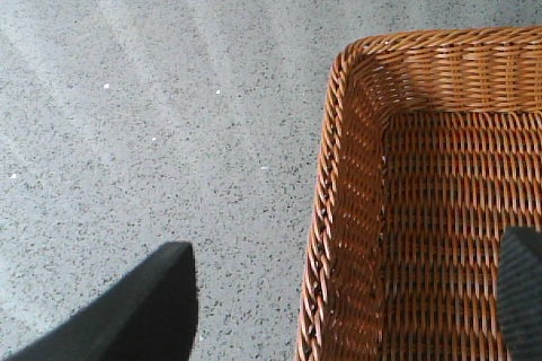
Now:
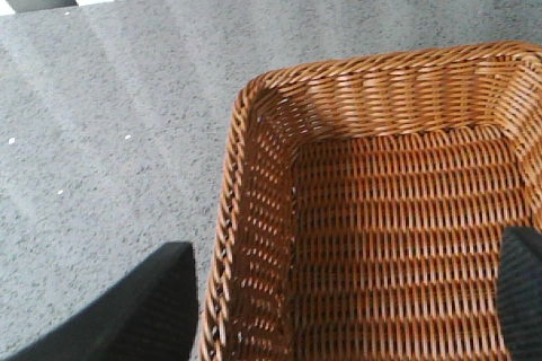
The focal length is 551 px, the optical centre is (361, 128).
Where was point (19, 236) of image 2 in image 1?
[115, 177]
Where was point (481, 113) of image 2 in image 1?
out of view
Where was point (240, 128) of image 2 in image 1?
[339, 91]
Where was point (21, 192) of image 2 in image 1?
[117, 136]
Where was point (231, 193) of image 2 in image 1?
[330, 155]
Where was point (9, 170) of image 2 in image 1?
[105, 114]
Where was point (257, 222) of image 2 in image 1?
[352, 187]
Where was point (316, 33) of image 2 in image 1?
[407, 3]
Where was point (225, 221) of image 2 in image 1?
[324, 182]
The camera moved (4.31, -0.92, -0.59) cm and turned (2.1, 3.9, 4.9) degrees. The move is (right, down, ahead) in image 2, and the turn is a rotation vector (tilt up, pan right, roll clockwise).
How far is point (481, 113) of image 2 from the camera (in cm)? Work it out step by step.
Match in image 1: out of view, so can't triangulate
Estimated depth ≈ 44.2 cm
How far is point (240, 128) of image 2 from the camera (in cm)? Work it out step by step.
Match in image 1: (339, 91)
Lens distortion: small
Corrected for the turn = (339, 91) rotated by (-2.1, -3.9, -4.9) degrees = (299, 115)
Parallax in x = 299 − 240 = 59 px
Pixels from centre = 299 − 361 = -62 px
Depth = (focal length × move right − pixels from centre × move ahead) ÷ parallax = (551 × 4.31 − (-62) × (-0.59)) ÷ 59 = (2374.81 − 36.58) ÷ 59 = 2338.23 ÷ 59 = 39.6 cm
